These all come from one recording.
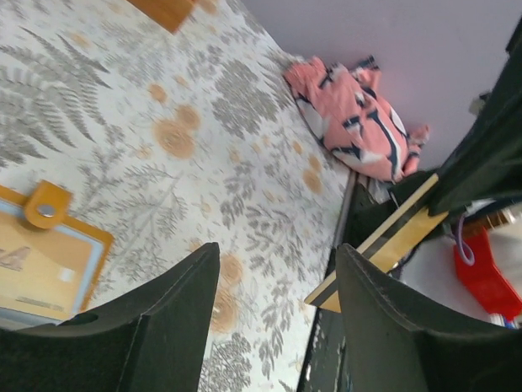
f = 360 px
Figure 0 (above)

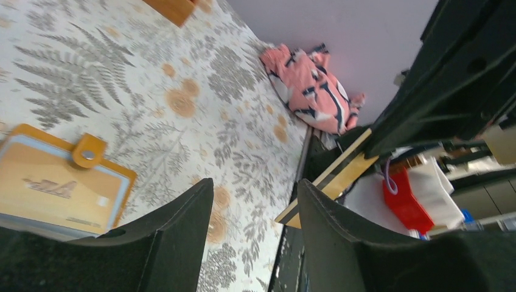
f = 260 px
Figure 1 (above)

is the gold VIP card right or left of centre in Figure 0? left
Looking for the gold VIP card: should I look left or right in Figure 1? left
